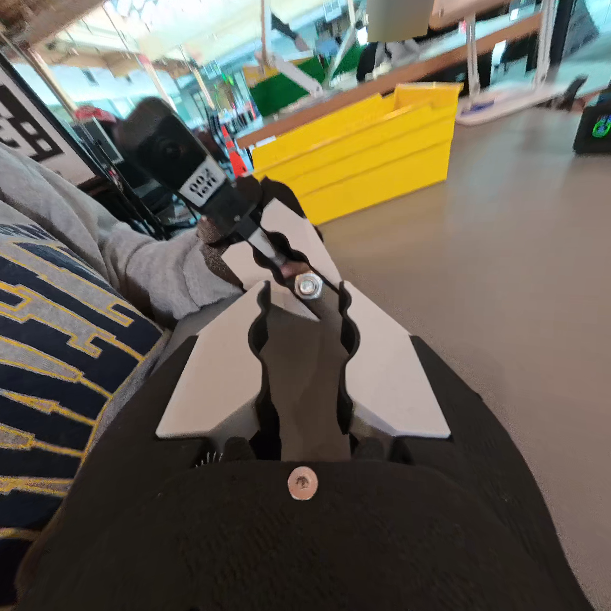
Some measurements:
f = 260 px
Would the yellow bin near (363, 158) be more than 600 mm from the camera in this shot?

no

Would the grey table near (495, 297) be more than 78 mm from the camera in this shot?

yes

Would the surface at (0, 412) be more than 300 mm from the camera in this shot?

no

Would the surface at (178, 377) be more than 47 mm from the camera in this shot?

yes

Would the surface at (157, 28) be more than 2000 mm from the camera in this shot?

yes

